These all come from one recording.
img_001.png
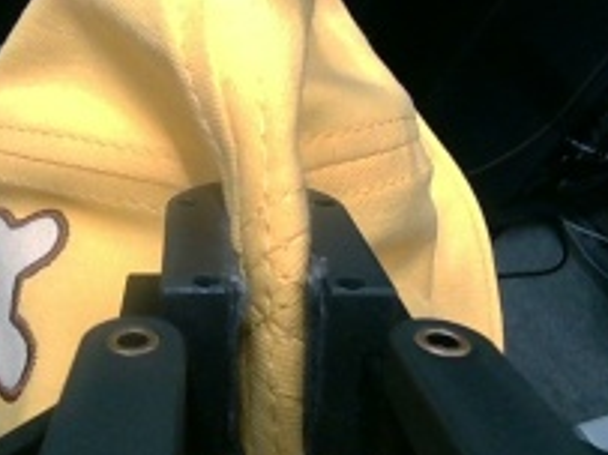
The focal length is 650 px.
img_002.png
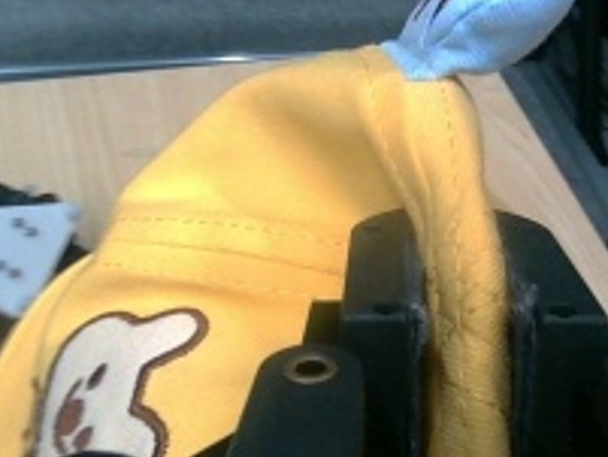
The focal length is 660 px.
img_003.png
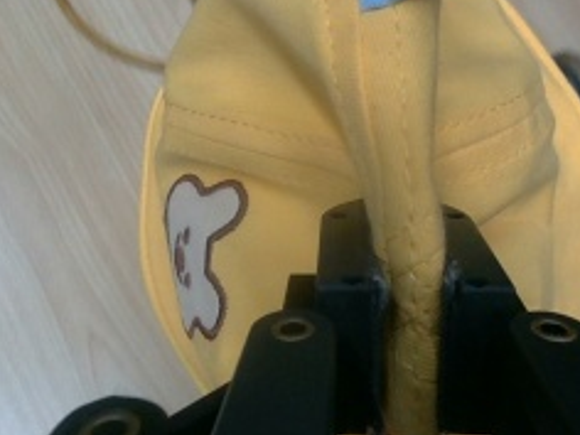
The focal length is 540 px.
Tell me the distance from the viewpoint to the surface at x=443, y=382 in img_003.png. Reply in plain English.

Looks like 8.0 cm.

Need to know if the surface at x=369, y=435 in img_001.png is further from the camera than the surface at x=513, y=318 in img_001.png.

no

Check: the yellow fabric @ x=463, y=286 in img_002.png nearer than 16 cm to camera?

yes

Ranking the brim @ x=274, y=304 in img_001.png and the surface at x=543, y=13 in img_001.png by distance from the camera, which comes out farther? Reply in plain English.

It would be the surface at x=543, y=13 in img_001.png.

